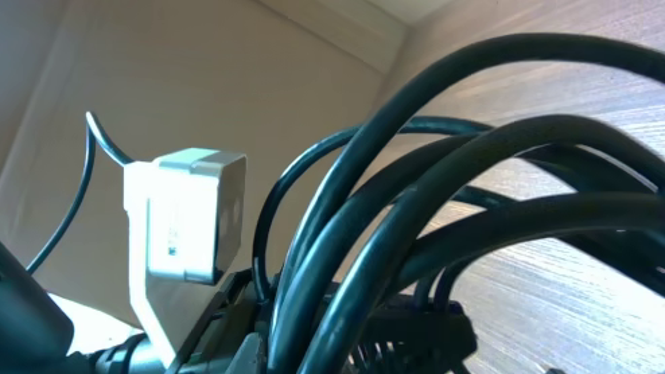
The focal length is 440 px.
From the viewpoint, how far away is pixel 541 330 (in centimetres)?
33.7

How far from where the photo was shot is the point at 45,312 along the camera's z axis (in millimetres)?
161

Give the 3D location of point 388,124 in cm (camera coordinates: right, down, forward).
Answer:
(1.0, -1.2, 8.4)

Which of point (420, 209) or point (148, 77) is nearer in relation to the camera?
point (420, 209)

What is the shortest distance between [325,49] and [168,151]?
366mm

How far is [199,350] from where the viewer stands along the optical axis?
5.65 inches

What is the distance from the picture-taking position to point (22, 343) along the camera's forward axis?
0.487 ft

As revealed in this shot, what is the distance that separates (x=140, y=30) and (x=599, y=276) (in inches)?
31.96

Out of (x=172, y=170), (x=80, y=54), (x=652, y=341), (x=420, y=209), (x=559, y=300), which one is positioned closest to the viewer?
(x=420, y=209)

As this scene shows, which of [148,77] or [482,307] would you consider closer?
[482,307]

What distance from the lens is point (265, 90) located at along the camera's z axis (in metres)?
0.851

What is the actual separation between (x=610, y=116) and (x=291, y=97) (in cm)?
59.3

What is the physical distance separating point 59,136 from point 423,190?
2.937 ft

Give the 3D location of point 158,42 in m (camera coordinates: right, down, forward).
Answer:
(-0.331, -0.275, 0.805)

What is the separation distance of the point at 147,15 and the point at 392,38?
47.7cm

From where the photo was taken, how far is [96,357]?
0.568ft

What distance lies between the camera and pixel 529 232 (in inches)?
3.07

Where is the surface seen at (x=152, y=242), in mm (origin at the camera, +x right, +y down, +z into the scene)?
(-59, 18, 138)

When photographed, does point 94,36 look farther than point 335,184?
Yes

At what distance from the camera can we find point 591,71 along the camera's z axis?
406mm

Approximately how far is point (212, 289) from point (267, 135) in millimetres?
699

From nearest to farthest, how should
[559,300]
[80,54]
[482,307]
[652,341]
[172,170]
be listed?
[172,170]
[652,341]
[559,300]
[482,307]
[80,54]

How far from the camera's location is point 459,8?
2.366 ft
